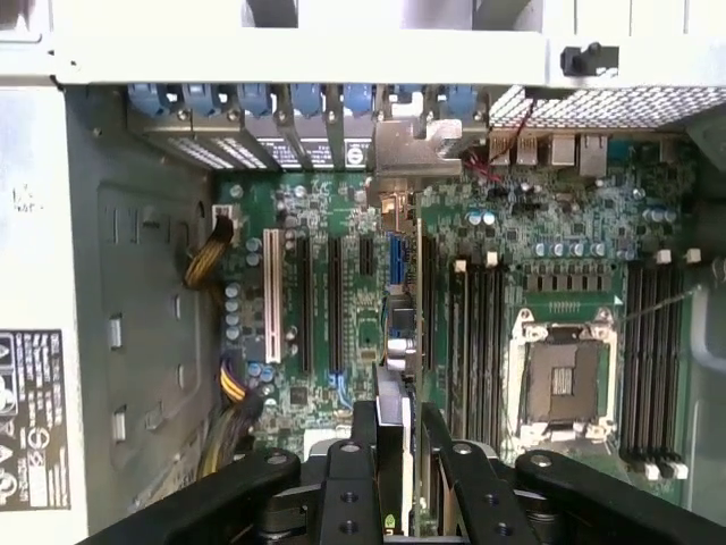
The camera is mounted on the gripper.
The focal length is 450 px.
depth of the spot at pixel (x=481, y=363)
I'd estimate 30.1 centimetres.

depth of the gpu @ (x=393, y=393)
I'd estimate 14.1 centimetres.

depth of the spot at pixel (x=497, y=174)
I'd estimate 29.5 centimetres.

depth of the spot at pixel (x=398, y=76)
I'd estimate 14.3 centimetres.

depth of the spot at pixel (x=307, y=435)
I'd estimate 30.2 centimetres.

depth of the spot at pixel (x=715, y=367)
I'd estimate 29.2 centimetres.

